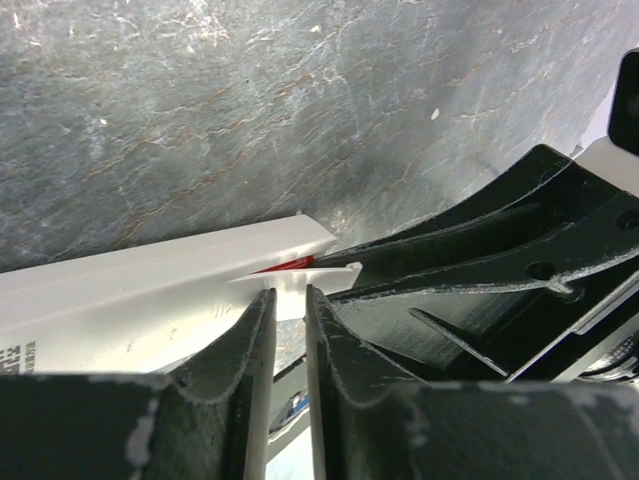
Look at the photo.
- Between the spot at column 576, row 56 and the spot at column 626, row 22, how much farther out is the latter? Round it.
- Something like 6 centimeters.
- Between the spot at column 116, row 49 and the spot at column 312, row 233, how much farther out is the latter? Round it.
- Something like 7 centimeters.
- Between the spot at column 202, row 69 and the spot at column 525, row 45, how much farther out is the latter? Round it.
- Something like 16 centimeters.
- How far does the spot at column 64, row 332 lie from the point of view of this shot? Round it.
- Roughly 9 centimeters from the viewpoint.
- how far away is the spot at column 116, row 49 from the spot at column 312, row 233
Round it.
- Best guess: 9 centimeters.
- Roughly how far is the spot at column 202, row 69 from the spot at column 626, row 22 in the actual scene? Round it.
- Approximately 48 centimeters.
